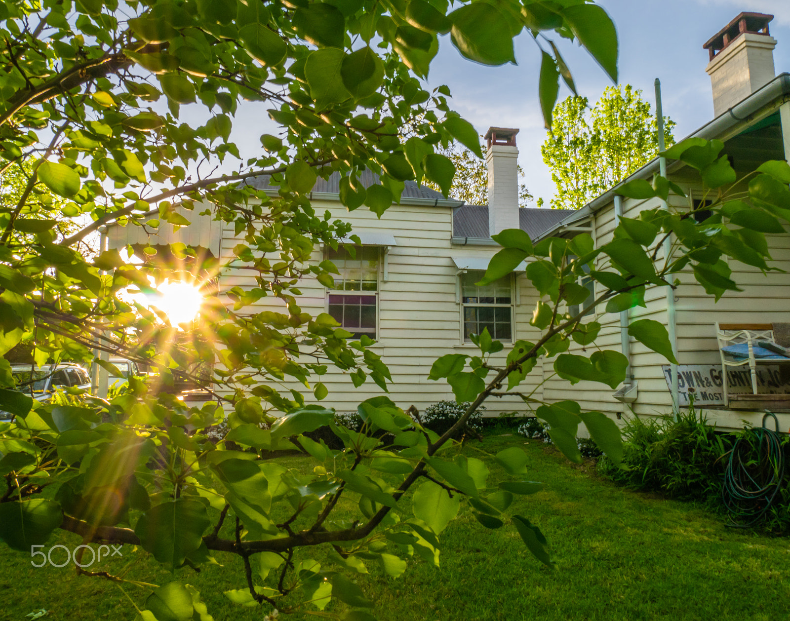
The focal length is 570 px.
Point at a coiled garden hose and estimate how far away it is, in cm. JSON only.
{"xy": [753, 475], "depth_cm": 402.8}
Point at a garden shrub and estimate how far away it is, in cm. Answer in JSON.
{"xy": [673, 456], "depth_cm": 448.3}
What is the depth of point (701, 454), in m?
4.371
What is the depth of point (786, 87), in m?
4.036
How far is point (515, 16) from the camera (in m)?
1.331
